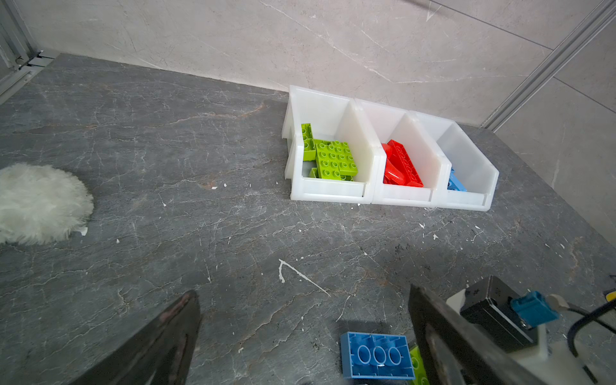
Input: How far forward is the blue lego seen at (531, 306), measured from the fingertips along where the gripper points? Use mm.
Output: About 22 mm along the axis.
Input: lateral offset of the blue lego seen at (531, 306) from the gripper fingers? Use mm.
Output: Best guess: 136 mm right.
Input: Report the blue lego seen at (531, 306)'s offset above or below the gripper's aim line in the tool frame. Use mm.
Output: 34 mm down in the wrist view.
